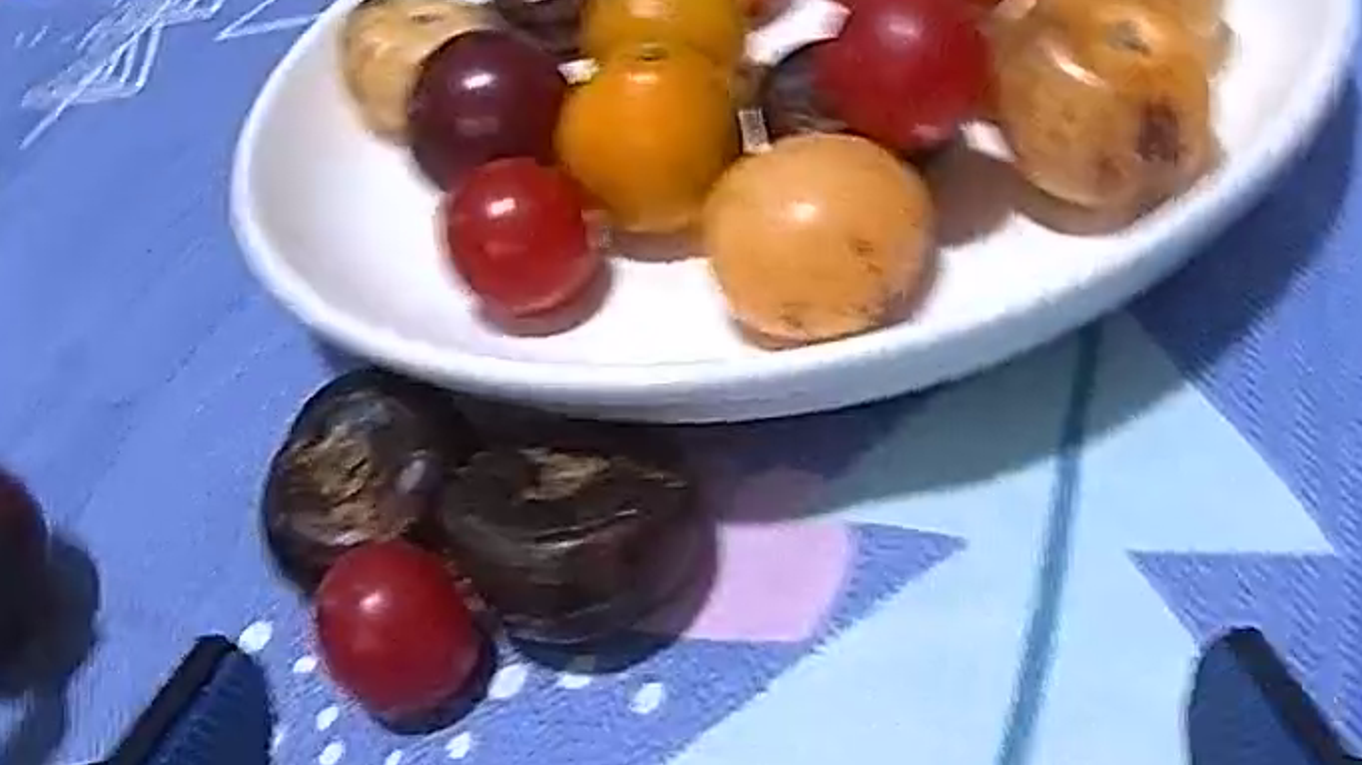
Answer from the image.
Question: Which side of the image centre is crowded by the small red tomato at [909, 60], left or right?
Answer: right

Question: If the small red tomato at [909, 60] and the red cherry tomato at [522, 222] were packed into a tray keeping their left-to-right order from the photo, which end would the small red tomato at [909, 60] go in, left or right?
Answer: right

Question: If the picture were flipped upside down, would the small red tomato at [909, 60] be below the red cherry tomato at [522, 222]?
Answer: yes

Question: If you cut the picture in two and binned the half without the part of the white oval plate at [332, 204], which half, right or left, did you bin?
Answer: right

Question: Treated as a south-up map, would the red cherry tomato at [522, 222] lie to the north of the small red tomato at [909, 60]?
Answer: yes

